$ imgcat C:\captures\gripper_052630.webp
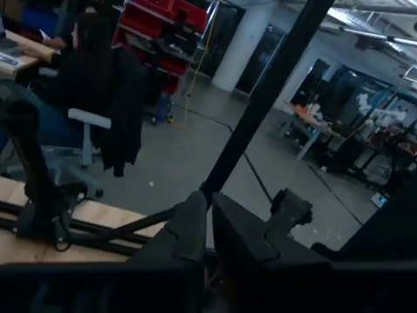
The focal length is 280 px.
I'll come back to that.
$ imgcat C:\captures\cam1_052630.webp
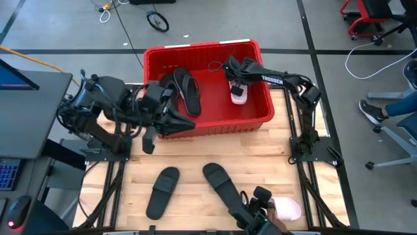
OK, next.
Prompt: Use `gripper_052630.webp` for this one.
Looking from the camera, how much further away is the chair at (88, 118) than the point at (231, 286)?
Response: The depth offset of the chair at (88, 118) relative to the point at (231, 286) is 154 centimeters.

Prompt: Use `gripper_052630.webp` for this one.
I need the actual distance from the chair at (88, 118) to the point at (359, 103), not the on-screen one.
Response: The point at (359, 103) lies at a distance from the chair at (88, 118) of about 587 centimeters.

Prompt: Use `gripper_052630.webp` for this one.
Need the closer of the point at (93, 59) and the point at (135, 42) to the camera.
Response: Of the point at (93, 59) and the point at (135, 42), the shallower in depth is the point at (93, 59).

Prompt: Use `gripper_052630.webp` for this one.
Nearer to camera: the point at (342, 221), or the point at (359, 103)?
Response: Between the point at (342, 221) and the point at (359, 103), the lens is nearest to the point at (342, 221).

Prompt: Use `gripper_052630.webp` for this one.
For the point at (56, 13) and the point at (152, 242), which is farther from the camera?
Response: Comparing the point at (152, 242) and the point at (56, 13), the more distant object is the point at (56, 13).

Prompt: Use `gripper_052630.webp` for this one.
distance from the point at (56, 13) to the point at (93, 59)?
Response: Taking depth into account, the point at (56, 13) and the point at (93, 59) are 327 centimeters apart.

